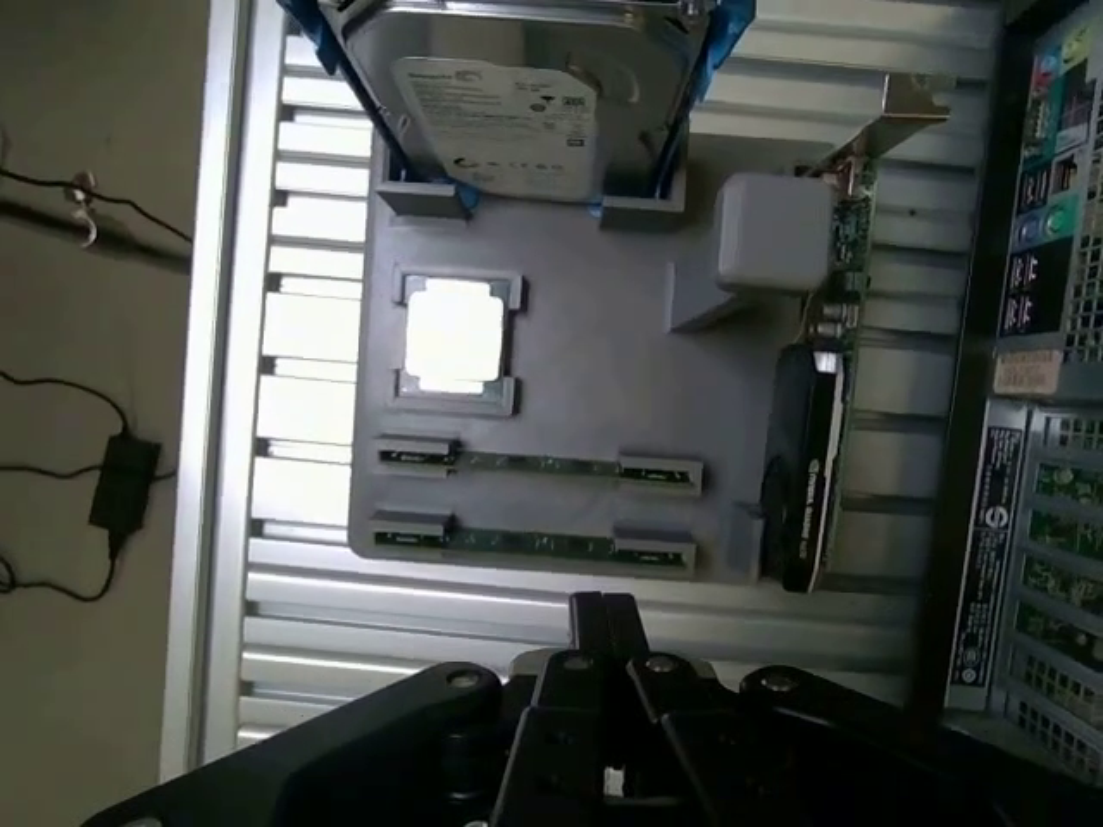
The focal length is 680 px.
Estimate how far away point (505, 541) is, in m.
0.310
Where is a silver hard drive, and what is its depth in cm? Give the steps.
Pixel: (554, 102)
Endpoints: (374, 100), (691, 100)
Size in pixels = 691 − 374 = 317 px
True size ≈ 10.0 cm
Depth = focal length × true size ÷ size in pixels = 680 × 10.0 ÷ 317 = 21.5 cm
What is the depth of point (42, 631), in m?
1.250
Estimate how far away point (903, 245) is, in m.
0.318
